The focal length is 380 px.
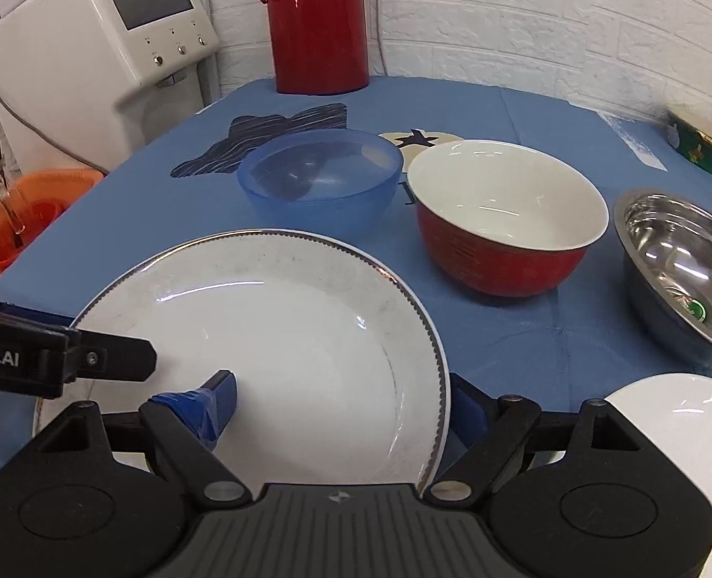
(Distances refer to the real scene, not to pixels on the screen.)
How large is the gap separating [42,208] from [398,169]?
688mm

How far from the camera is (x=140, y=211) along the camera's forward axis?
0.281 metres

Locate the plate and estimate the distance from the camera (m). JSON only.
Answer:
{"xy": [289, 330], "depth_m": 0.162}

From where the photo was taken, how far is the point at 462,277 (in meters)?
0.184

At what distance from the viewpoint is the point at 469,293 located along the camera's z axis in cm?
20.4

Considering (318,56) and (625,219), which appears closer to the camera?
(625,219)

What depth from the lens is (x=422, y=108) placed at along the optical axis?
1.385ft

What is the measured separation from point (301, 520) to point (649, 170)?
46.4cm

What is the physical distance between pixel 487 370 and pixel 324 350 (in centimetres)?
7.6

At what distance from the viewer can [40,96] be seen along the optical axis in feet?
1.375

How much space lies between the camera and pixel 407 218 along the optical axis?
0.254 meters

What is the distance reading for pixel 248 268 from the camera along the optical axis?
177mm

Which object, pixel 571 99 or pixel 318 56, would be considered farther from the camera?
pixel 571 99

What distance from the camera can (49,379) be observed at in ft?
0.292

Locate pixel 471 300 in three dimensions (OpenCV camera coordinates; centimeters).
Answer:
(6.2, 0.6, 20.0)

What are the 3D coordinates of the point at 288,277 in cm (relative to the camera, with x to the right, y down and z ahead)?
(-3.0, -0.5, 17.5)

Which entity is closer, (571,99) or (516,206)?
(516,206)

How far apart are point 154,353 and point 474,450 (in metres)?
0.131
